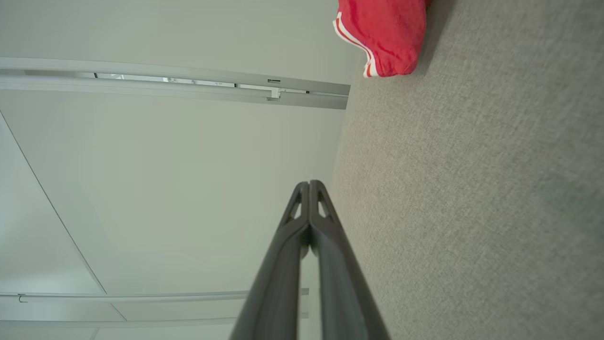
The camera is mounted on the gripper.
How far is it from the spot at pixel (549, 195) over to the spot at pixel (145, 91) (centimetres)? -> Around 79.5 cm.
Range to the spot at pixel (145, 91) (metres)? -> Maybe 0.632 m.
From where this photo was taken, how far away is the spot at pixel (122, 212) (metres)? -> I'd say 0.832 m.
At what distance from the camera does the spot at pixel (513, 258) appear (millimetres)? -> Its depth is about 121 mm.
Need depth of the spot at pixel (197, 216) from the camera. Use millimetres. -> 881 mm or so.
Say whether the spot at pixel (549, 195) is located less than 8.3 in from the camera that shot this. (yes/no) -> yes
